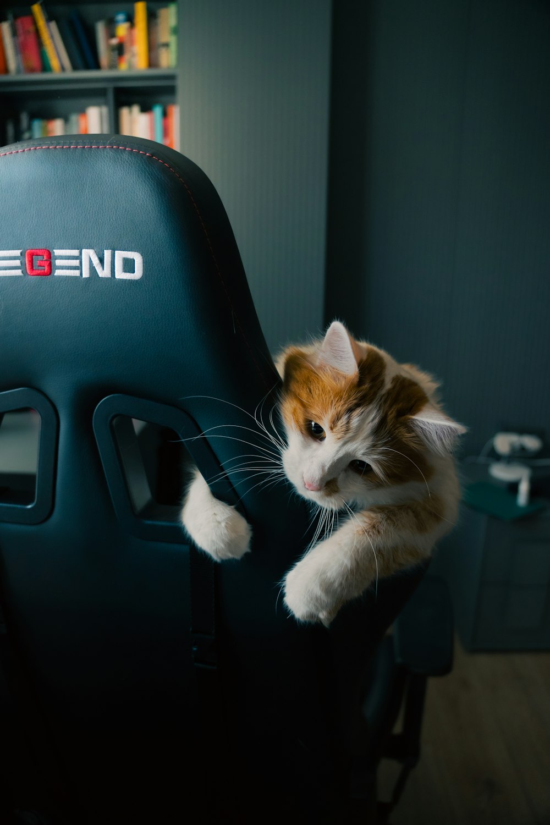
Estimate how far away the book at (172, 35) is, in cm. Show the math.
Endpoints: (172, 3), (173, 67)
True span: about 25.3 cm
Apparent span = sqrt((173 - 172)^2 + (67 - 3)^2) = 64 px
Focal length: about 540 px
Depth = focal length * true span / apparent span = 540 * 25.3 / 64 = 213.5 cm
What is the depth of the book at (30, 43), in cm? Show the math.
Endpoints: (24, 16), (33, 72)
True span: about 23.3 cm
Apparent span = sqrt((33 - 24)^2 + (72 - 16)^2) = 57 px
Depth = focal length * true span / apparent span = 540 * 23.3 / 57 = 220.7 cm
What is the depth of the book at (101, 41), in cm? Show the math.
Endpoints: (100, 20), (105, 69)
True span: about 20.3 cm
Apparent span = sqrt((105 - 100)^2 + (69 - 20)^2) = 49 px
Depth = focal length * true span / apparent span = 540 * 20.3 / 49 = 223.7 cm
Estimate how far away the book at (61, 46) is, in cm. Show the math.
Endpoints: (50, 20), (68, 71)
True span: about 21.9 cm
Apparent span = sqrt((68 - 50)^2 + (71 - 20)^2) = 54 px
Depth = focal length * true span / apparent span = 540 * 21.9 / 54 = 219.0 cm
